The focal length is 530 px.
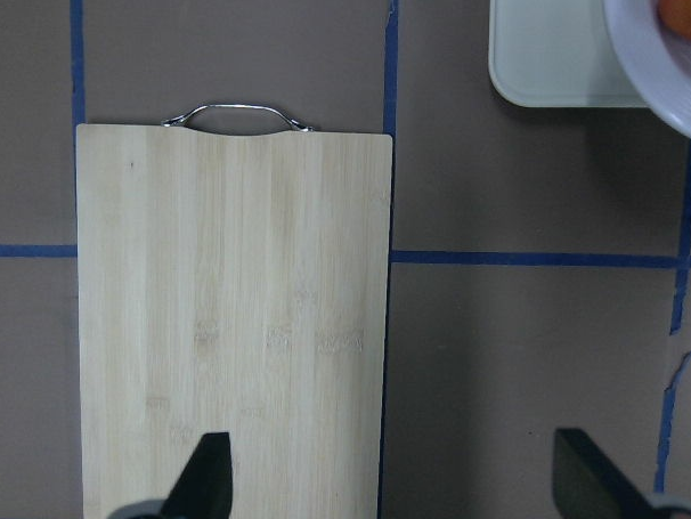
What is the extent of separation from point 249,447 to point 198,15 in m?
0.342

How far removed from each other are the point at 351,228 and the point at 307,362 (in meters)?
0.112

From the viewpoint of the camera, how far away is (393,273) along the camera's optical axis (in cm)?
42.4

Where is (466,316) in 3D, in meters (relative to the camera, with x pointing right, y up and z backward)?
(0.098, -0.046, -0.427)

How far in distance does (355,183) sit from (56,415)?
12.35 inches

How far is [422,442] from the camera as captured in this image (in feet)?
1.440

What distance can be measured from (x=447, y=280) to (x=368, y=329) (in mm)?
74

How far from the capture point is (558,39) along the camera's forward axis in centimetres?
40.1

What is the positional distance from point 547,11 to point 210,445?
1.312 feet

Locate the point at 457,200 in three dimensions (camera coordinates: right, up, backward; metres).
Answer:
(0.089, 0.047, -0.418)

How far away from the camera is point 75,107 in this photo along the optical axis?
0.411 m

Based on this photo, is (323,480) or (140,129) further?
(323,480)

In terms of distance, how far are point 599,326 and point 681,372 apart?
77 mm

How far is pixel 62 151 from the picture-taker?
1.362 feet

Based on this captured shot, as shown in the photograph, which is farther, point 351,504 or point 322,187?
point 351,504

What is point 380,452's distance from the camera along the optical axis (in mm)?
438

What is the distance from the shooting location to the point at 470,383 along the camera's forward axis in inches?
17.05

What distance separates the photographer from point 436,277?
42.4cm

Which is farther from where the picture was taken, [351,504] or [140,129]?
[351,504]

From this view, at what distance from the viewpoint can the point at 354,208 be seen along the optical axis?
0.411 m

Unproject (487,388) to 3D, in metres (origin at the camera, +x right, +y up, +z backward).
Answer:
(0.116, -0.105, -0.433)
